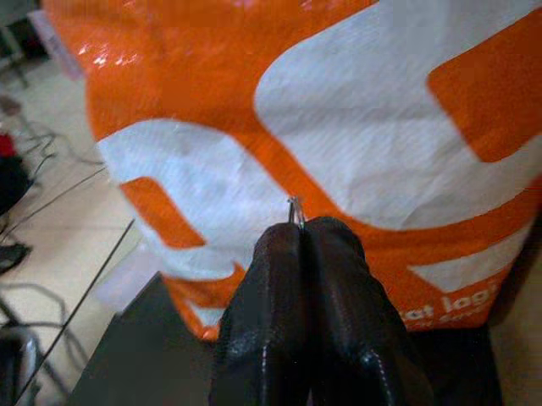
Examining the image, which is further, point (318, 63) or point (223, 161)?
point (223, 161)

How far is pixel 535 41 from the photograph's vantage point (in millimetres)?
122

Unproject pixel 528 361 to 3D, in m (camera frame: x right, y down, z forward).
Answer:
(0.163, 0.102, 0.214)

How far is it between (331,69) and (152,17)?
7.6 cm

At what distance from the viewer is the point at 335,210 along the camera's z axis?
175 mm

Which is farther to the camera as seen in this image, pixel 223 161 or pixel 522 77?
pixel 223 161

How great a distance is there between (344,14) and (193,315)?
25.9 cm

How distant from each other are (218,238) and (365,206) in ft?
0.291

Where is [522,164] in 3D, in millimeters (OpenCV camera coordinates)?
(116, -16, 154)

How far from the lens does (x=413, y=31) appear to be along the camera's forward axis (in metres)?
0.117

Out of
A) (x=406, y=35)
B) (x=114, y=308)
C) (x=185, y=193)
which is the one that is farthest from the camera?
(x=114, y=308)

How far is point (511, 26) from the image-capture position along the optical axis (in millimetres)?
118

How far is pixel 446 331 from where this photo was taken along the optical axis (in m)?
0.283

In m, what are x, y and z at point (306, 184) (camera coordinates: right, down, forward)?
(0.018, -0.008, 0.170)

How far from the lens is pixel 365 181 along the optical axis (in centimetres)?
16.1

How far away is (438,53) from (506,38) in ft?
0.079

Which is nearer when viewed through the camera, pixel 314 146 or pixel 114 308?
pixel 314 146

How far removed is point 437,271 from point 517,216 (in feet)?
0.168

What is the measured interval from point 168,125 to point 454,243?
163 mm

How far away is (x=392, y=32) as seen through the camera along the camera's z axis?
0.118 meters

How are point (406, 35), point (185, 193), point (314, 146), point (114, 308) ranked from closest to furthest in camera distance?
point (406, 35) < point (314, 146) < point (185, 193) < point (114, 308)

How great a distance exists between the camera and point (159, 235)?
0.741 feet

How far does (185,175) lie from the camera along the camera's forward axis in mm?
185
